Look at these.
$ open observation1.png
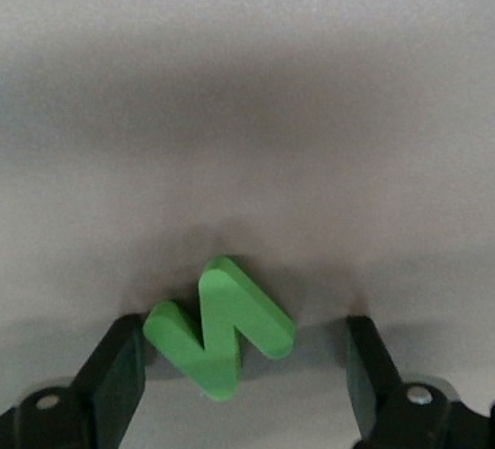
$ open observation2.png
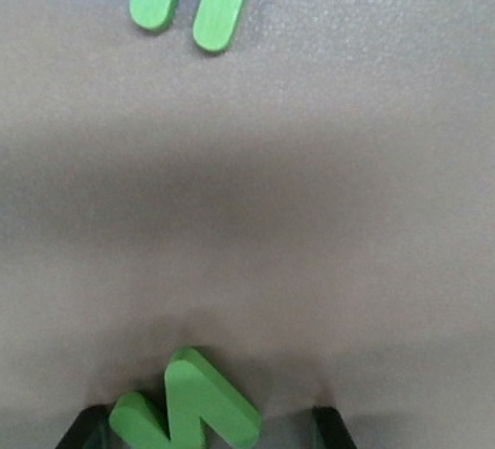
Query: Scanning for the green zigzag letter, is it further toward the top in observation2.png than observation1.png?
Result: no
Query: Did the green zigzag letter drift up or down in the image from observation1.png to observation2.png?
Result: down
